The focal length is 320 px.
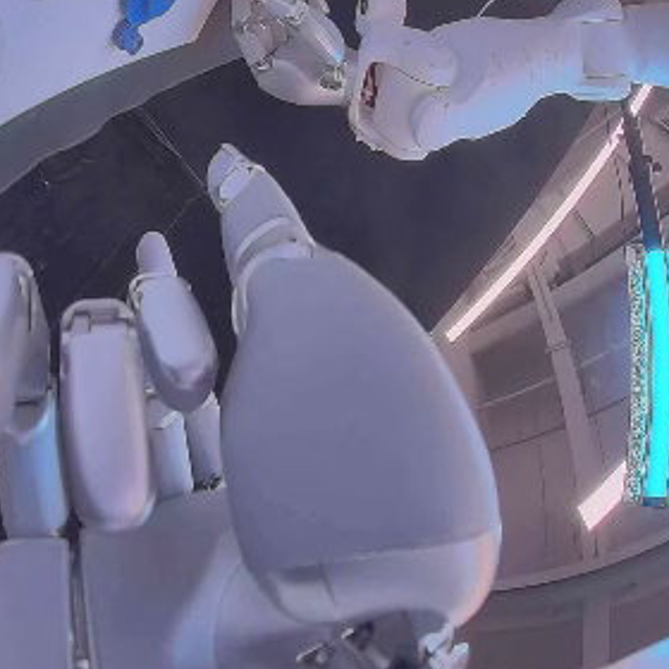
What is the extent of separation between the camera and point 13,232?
0.419m

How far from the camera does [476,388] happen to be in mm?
2646

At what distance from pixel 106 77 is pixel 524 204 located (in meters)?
1.422

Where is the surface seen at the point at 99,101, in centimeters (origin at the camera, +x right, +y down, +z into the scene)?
(-21.5, -18.0, 21.3)

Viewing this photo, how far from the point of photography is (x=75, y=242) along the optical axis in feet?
1.765

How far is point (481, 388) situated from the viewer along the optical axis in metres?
2.648

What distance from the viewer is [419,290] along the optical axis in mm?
1253

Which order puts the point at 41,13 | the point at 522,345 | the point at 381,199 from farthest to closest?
the point at 522,345 > the point at 381,199 > the point at 41,13

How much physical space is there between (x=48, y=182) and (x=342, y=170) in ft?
2.708

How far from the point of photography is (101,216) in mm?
583

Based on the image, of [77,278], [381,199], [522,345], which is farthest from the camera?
[522,345]

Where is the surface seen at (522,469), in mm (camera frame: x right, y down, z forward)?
(1580, 889, 2436)

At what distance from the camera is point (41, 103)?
0.465 ft

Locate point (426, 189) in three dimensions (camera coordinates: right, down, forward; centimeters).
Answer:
(33.0, -38.4, 105.8)

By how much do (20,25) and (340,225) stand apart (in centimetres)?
100.1

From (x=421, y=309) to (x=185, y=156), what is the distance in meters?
0.984

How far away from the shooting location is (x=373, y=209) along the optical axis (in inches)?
41.33

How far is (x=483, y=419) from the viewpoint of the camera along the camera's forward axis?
2602mm

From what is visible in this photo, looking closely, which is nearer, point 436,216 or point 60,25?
point 60,25

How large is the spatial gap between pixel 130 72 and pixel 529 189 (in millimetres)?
1406

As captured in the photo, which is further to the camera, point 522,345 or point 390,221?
point 522,345

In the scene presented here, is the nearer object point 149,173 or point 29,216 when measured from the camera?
point 29,216

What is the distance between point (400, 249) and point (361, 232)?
0.161m
